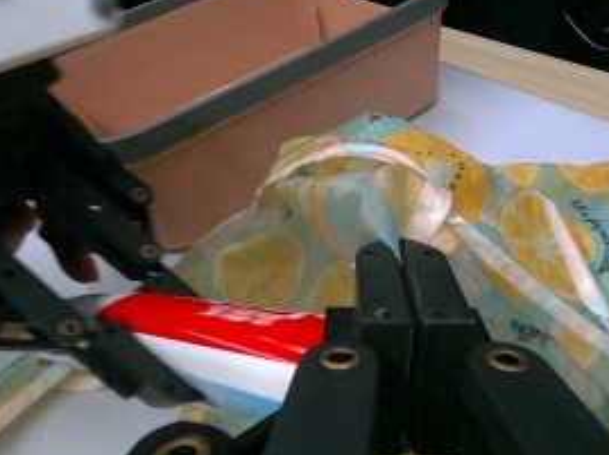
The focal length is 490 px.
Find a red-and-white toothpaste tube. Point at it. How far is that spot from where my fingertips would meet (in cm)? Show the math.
Where the fingertips would meet: pixel (384, 270), depth ~ 11.2 cm
Red-and-white toothpaste tube: pixel (234, 347), depth ~ 14.1 cm
Forward = object depth - fingertip depth = 14.1 - 11.2 = 2.9 cm
Right of the fingertips ~ -4.1 cm
Down from the fingertips ~ 2.4 cm
Distance = sqrt(forward**2 + right**2 + down**2) = sqrt(2.9**2 + (-4.1)**2 + 2.4**2) = 5.6 cm
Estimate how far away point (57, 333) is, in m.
0.148
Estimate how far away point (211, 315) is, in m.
0.158
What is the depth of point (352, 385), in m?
0.064
